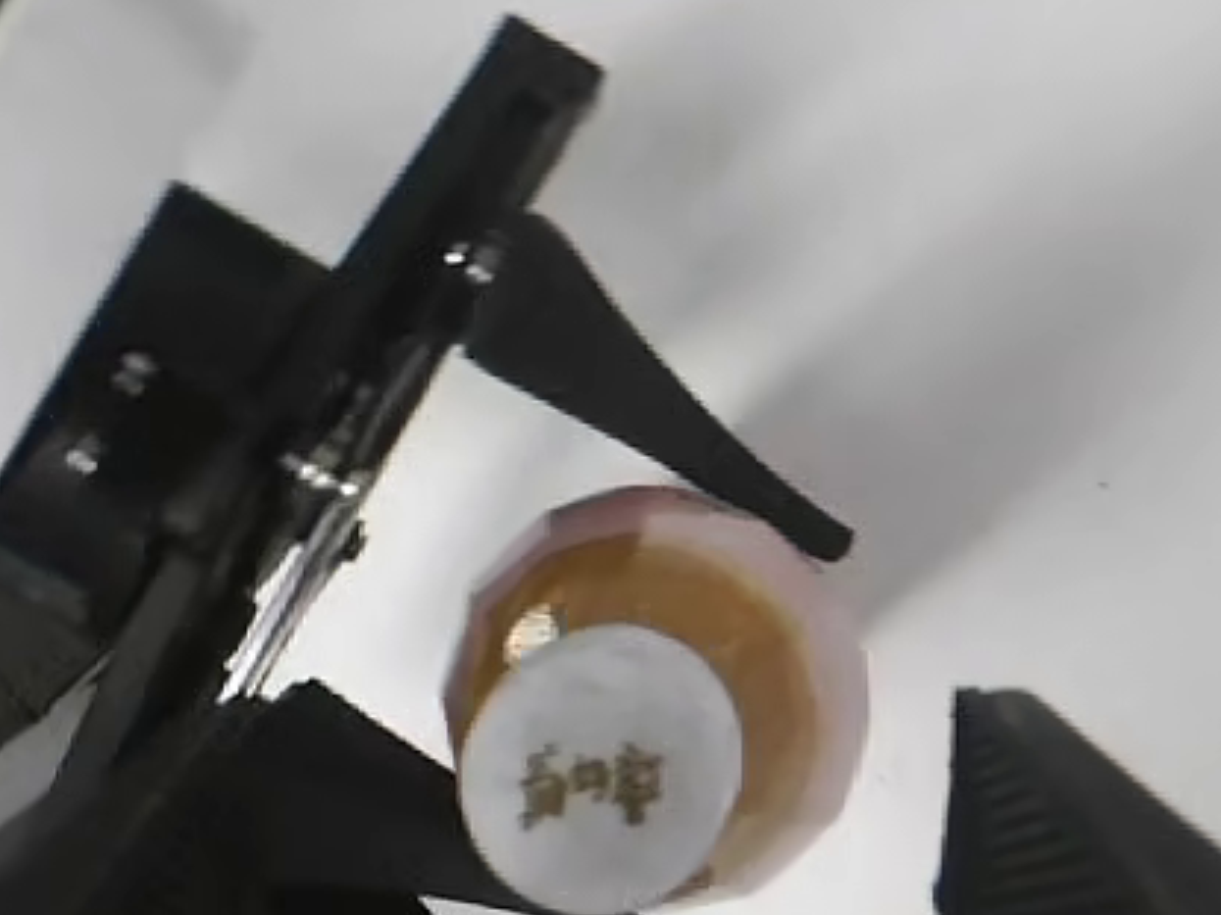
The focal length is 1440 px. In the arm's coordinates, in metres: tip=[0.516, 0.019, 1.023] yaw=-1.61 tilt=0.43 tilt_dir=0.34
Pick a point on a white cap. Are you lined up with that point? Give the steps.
White cap: pixel (604, 748)
Where the gripper would land: (656, 728)
Offset right in the picture ≈ -0.006 m
Offset up in the picture ≈ -0.002 m
Picture right, in the arm's axes = (cos(yaw), sin(yaw)) = (cos(-1.61), sin(-1.61)) = (-0.039, -0.999)
Picture up, in the arm's axes = (-sin(yaw), cos(yaw)) = (0.999, -0.039)
Move = offset right × picture right + offset up × picture up = -0.006 × (-0.039, -0.999) + (-0.002) × (0.999, -0.039) = (-0.002, 0.006) m
Goal = tip + move = (0.516, 0.019) + (-0.002, 0.006) = (0.514, 0.025) m
Distance to move = √((-0.002)² + 0.006²) = 0.006 m
Lined up (within 0.02 m)? 0.006 < 0.02, so yes
